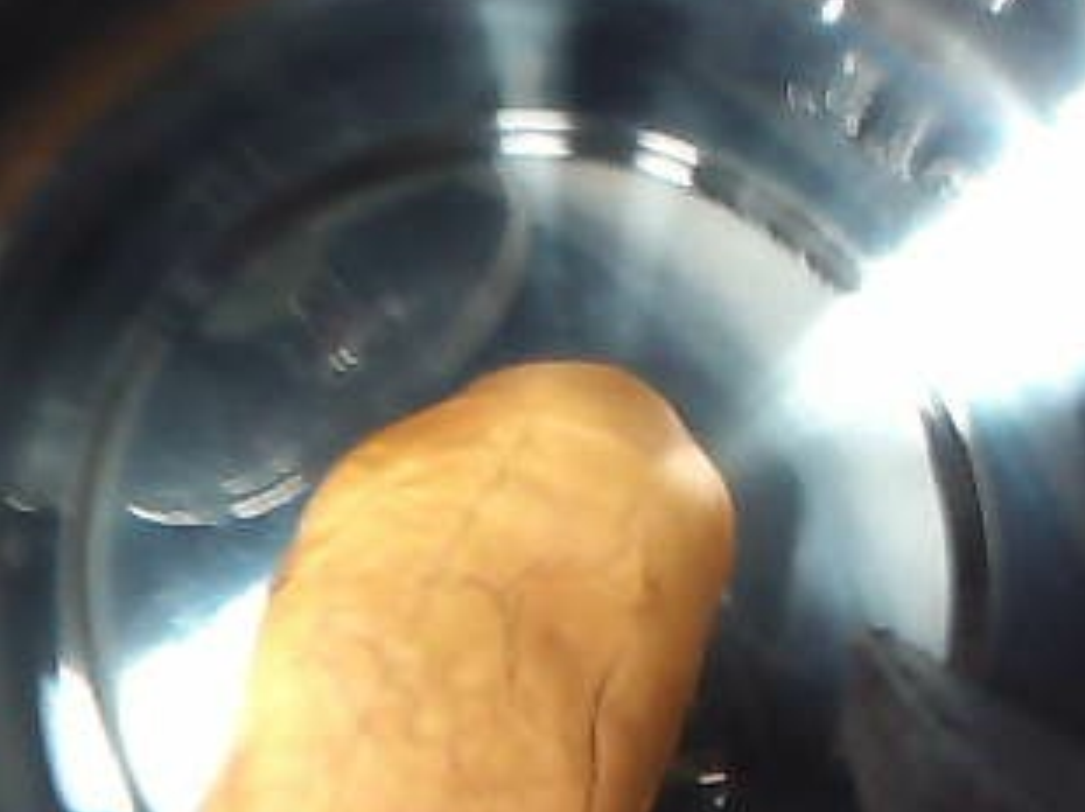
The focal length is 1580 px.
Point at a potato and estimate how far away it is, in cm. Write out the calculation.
Location: (467, 708)
Edge pixels: (250, 656), (654, 795)
Apparent size = √((654 - 250)² + (795 - 656)²) = 427 px
Physical size ≈ 4.7 cm
Depth = focal length · physical size / apparent size = 1580 · 4.7 / 427 = 17.4 cm
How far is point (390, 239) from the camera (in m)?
0.26
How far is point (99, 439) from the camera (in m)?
0.25
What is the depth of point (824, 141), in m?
0.23
